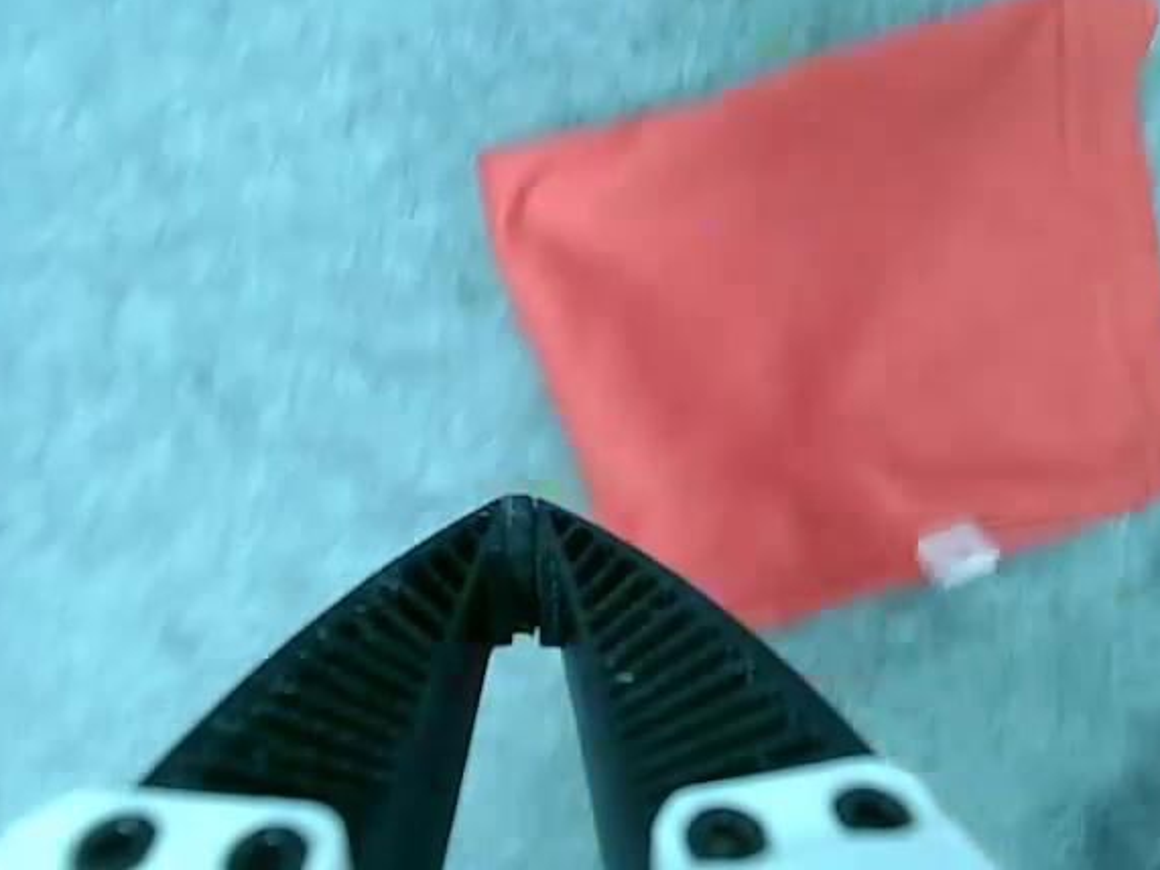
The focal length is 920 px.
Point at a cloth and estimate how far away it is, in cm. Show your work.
Pixel: (844, 301)
Edge pixels: (560, 410), (1155, 231)
Apparent span = √((1155 − 560)² + (410 − 231)²) = 621 px
Real span ≈ 17.5 cm
Depth = focal length × real span / apparent span = 920 × 17.5 / 621 = 25.9 cm
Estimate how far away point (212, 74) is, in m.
0.255
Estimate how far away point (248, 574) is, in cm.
26.7
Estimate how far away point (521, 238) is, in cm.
25.8
